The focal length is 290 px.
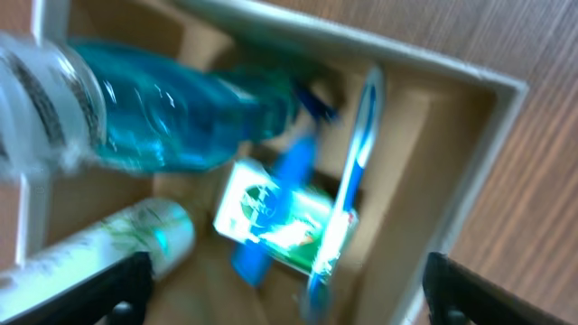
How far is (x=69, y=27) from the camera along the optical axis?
0.136 metres

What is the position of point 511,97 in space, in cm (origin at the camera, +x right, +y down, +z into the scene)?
(7.0, -2.1, 9.1)

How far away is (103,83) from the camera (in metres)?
0.079

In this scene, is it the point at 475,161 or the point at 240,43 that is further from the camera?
the point at 240,43

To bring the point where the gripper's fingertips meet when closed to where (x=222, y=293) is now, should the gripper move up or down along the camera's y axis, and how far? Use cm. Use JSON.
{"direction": "down", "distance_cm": 6.6}

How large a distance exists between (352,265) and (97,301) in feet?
0.607

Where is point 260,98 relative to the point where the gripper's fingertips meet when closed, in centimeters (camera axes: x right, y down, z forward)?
(-1.4, -6.7, 5.5)

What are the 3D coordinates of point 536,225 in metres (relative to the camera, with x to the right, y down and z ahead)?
(0.160, 0.040, 0.188)

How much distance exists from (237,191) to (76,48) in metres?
0.131

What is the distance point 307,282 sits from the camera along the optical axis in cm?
23.1

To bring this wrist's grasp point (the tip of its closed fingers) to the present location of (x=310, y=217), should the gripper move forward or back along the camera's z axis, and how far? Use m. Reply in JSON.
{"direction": "forward", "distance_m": 0.100}

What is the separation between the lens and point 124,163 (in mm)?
86

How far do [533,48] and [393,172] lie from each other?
0.108 metres

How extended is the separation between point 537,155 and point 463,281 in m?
0.158

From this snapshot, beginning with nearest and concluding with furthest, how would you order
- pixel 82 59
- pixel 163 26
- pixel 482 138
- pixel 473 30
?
pixel 82 59 → pixel 482 138 → pixel 473 30 → pixel 163 26

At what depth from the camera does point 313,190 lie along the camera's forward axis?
0.201m

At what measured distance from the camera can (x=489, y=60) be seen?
0.177 m

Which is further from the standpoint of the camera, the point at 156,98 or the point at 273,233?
the point at 273,233

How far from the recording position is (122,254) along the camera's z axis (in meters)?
0.157

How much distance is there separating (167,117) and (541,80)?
0.208m

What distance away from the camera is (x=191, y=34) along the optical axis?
0.707ft

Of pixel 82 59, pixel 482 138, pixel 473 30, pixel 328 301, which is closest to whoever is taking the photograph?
pixel 82 59

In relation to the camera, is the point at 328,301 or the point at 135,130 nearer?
the point at 135,130

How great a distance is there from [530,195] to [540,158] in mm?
24

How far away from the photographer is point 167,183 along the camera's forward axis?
245 mm

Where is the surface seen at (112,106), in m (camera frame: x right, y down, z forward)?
(-0.049, -0.016, 0.080)

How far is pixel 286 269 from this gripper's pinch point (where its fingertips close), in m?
0.147
